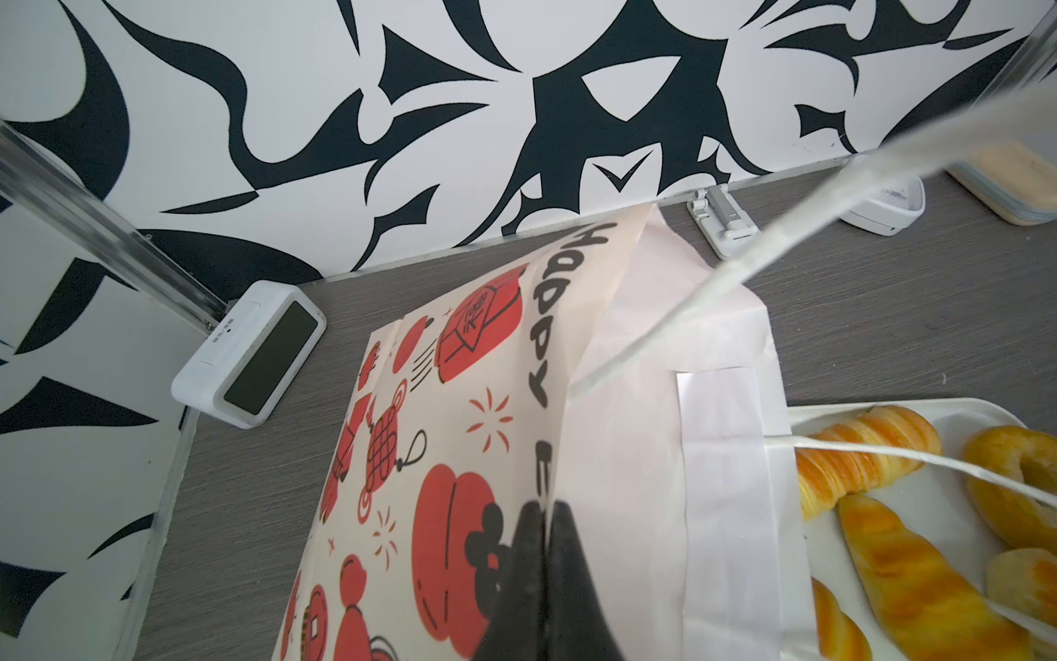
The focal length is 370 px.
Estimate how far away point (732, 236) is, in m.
0.464
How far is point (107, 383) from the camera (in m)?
0.382
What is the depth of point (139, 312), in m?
0.426
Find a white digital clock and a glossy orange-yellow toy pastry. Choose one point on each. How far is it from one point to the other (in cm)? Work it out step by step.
White digital clock: pixel (233, 382), depth ≈ 34.8 cm
Glossy orange-yellow toy pastry: pixel (933, 616), depth ≈ 24.5 cm
Gap in the image plane ≈ 56.7 cm
Depth gap = 34.8 − 24.5 = 10.3 cm
Straight-line distance = √(gap in the image plane² + depth gap²) = √(56.7² + 10.3²) = 57.6 cm
